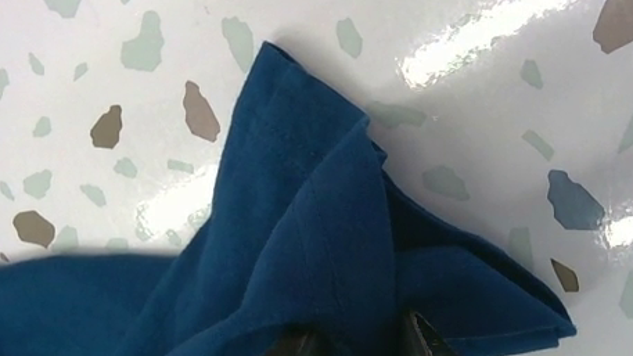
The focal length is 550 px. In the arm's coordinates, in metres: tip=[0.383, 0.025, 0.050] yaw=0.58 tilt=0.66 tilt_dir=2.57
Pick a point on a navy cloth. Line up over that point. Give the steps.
Navy cloth: pixel (309, 241)
Where the gripper would land: (360, 323)
Gap right in the image ≈ -0.017 m
Gap up in the image ≈ 0.020 m
Image right, in the arm's axes = (cos(yaw), sin(yaw)) = (cos(0.58), sin(0.58)) = (0.836, 0.548)
Image up, in the arm's axes = (-sin(yaw), cos(yaw)) = (-0.548, 0.836)
Move = gap right · image right + gap up · image up = -0.017 · (0.836, 0.548) + 0.020 · (-0.548, 0.836) = (-0.025, 0.007) m
New position = tip + move = (0.383, 0.025) + (-0.025, 0.007) = (0.358, 0.032) m
Length of the move = √((-0.025)² + 0.007²) = 0.026 m
Lined up to begin with (within 0.02 m)? 0.026 ≥ 0.02, so no
